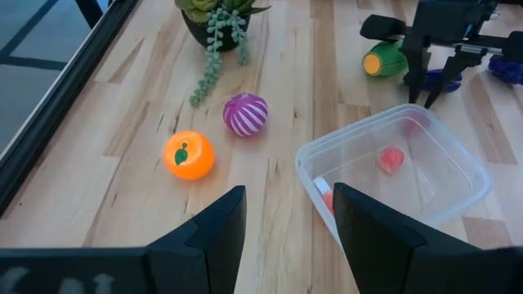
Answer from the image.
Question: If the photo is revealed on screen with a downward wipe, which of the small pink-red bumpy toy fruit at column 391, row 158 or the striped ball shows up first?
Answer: the striped ball

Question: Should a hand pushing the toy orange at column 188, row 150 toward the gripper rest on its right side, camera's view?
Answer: no

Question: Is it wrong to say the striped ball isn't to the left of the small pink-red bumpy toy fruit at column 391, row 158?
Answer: yes

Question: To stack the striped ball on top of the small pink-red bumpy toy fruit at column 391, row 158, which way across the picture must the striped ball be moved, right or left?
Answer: right

